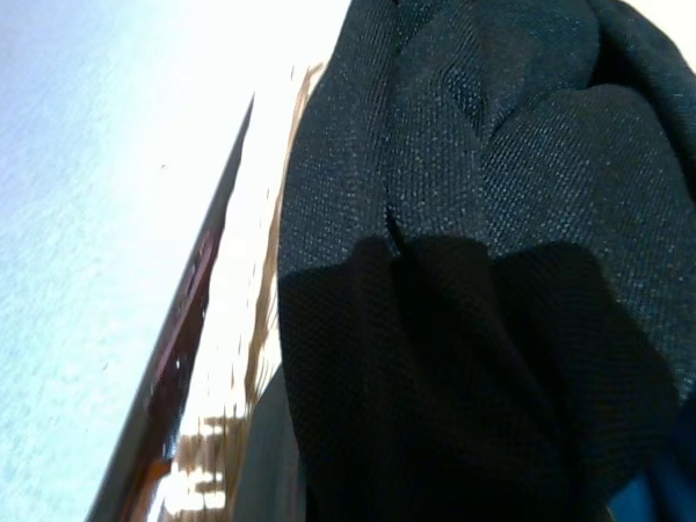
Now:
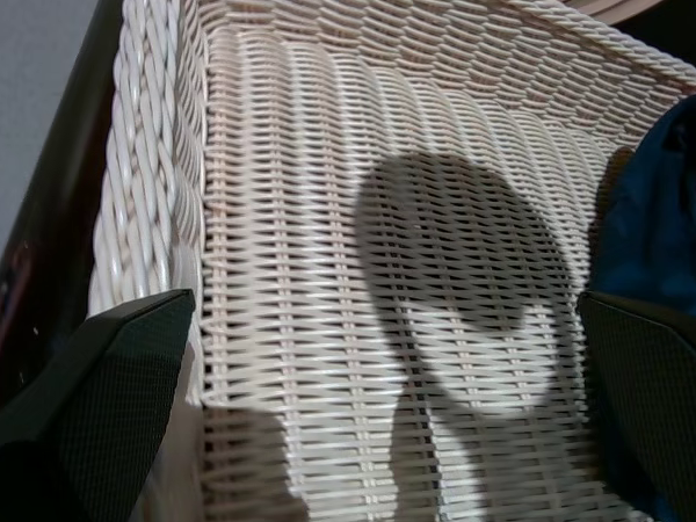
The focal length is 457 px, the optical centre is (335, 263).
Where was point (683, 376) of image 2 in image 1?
on the gripper
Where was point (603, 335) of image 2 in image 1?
on the gripper
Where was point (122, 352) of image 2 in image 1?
on the gripper
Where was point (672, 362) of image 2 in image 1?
on the gripper
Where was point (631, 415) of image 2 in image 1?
on the gripper
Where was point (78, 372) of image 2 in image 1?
on the gripper
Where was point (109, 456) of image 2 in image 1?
on the gripper
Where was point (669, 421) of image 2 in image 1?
on the gripper
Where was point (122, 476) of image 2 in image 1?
on the gripper
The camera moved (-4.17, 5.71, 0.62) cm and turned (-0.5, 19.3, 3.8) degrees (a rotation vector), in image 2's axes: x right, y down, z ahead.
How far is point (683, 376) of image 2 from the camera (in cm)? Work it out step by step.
Same point in image 1: it moves with the camera, so can't triangulate
Estimated depth ≈ 7.7 cm
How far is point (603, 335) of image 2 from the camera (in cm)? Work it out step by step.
Same point in image 1: it moves with the camera, so can't triangulate
Estimated depth ≈ 9.8 cm
